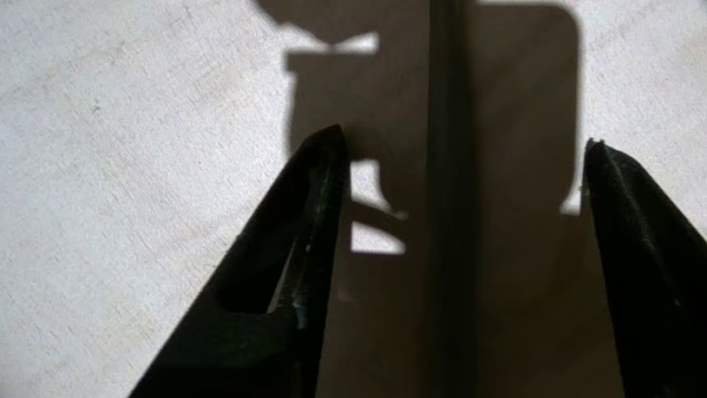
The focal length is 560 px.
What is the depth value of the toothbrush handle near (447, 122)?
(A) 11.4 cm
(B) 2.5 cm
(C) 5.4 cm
(A) 11.4 cm
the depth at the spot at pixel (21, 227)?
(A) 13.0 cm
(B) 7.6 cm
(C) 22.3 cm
(A) 13.0 cm
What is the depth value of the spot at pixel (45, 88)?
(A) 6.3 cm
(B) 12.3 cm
(B) 12.3 cm
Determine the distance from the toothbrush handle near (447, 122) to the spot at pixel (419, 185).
1.4 cm
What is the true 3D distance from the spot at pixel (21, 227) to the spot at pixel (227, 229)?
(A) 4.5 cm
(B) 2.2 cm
(A) 4.5 cm
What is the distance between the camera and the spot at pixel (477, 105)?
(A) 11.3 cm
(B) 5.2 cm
(A) 11.3 cm
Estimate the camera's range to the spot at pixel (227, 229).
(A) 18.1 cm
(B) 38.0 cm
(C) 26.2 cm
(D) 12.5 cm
(D) 12.5 cm
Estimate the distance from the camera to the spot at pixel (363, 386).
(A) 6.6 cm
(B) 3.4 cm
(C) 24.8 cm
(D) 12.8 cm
(D) 12.8 cm
